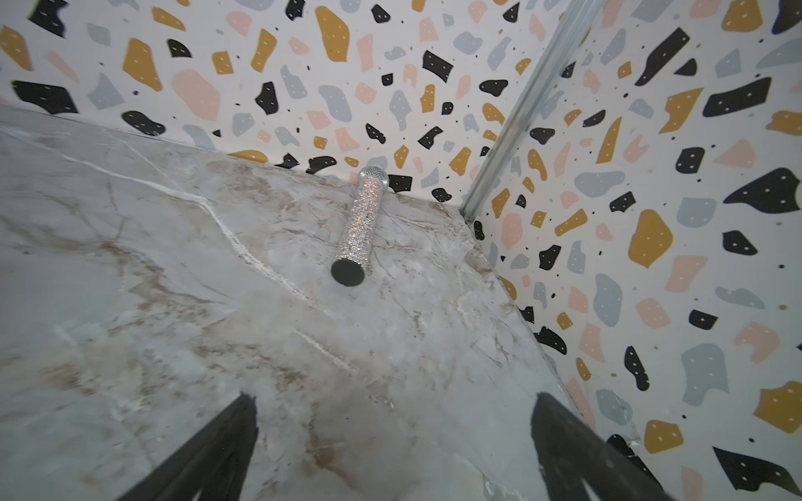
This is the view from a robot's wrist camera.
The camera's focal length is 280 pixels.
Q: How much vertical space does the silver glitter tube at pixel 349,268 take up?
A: roughly 0.045 meters
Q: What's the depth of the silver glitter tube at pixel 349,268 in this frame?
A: roughly 0.302 meters
